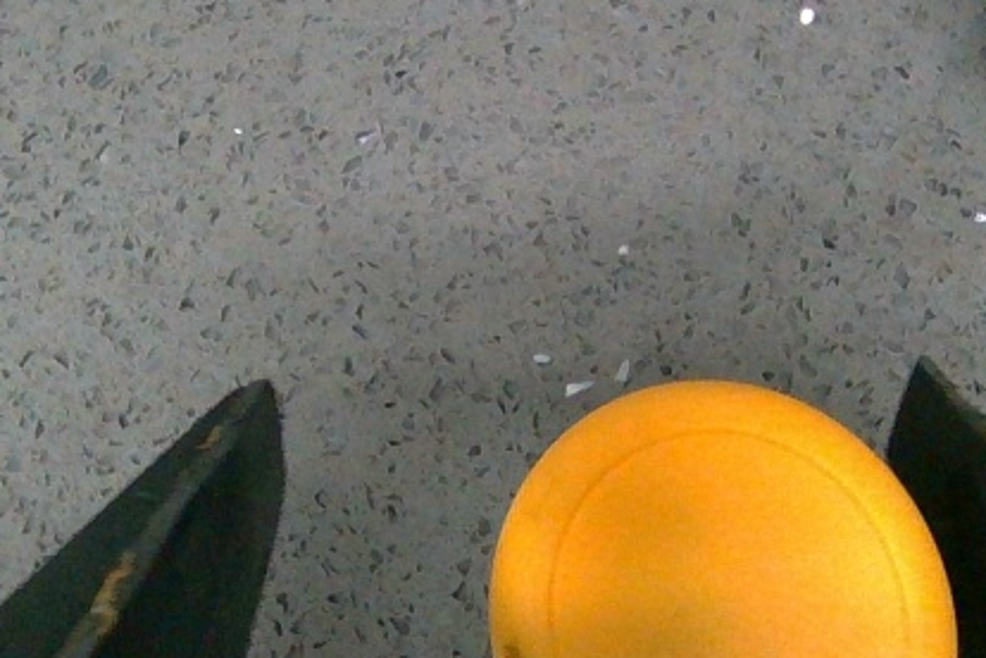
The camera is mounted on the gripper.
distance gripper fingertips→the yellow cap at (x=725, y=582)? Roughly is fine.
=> Approx. 31 mm.
